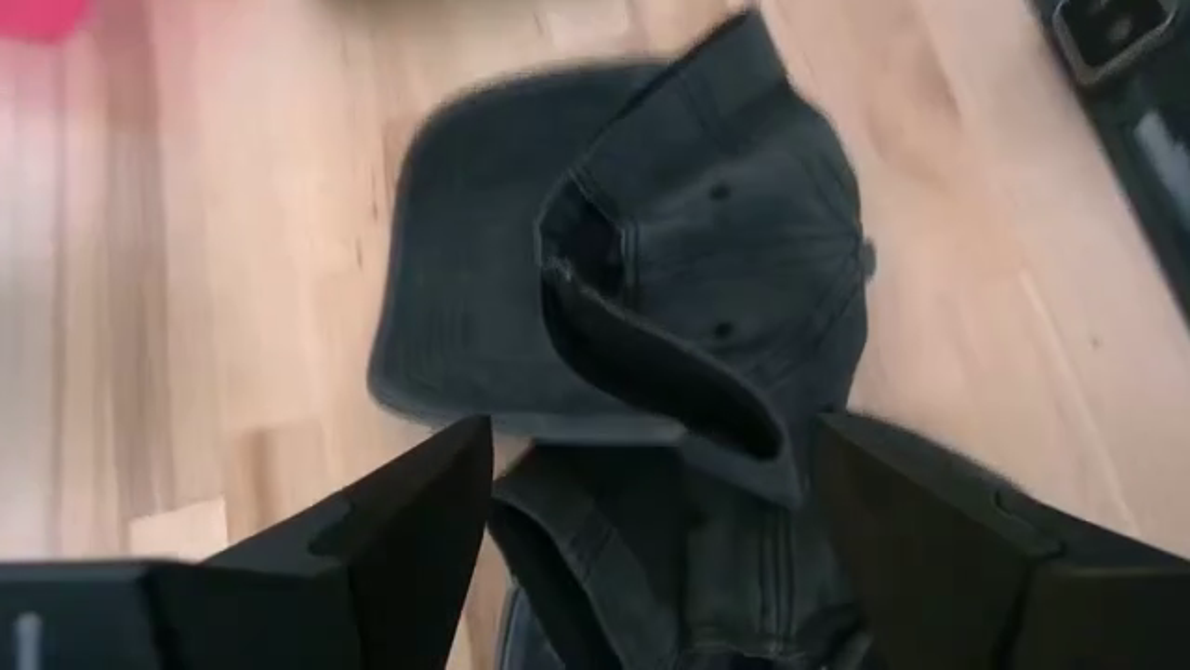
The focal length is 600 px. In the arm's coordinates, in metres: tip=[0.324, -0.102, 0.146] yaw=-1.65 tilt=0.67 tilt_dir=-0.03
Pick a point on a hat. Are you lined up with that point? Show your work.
Hat: at (629, 194)
Where the gripper would land, going straight down: (641, 497)
Offset right in the image ~ -0.003 m
Offset up in the image ~ 0.125 m
Image right, in the arm's axes = (cos(yaw), sin(yaw)) = (cos(-1.65), sin(-1.65)) = (-0.079, -0.997)
Image up, in the arm's axes = (-sin(yaw), cos(yaw)) = (0.997, -0.079)
Move = offset right * image right + offset up * image up = -0.003 * (-0.079, -0.997) + 0.125 * (0.997, -0.079) = (0.125, -0.007) m
Target = tip + move = (0.324, -0.102) + (0.125, -0.007) = (0.449, -0.109) m
Distance to move = sqrt(0.125**2 + (-0.007)**2) = 0.125 m
Lined up (within 0.02 m)? 0.125 >= 0.02, so no
